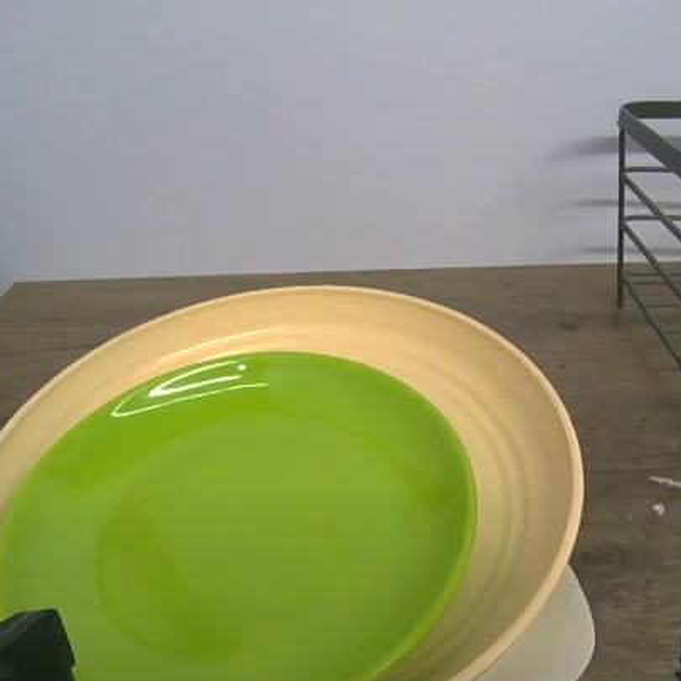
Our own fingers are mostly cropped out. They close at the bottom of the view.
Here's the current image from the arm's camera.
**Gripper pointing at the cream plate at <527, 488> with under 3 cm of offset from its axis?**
no

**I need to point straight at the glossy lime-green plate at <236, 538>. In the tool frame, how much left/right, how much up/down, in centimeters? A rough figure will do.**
left by 4, down by 6

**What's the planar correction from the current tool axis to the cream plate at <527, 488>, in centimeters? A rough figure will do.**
right by 5, down by 4

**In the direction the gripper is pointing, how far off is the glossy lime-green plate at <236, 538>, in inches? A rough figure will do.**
4

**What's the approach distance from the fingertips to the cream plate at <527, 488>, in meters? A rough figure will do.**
0.11

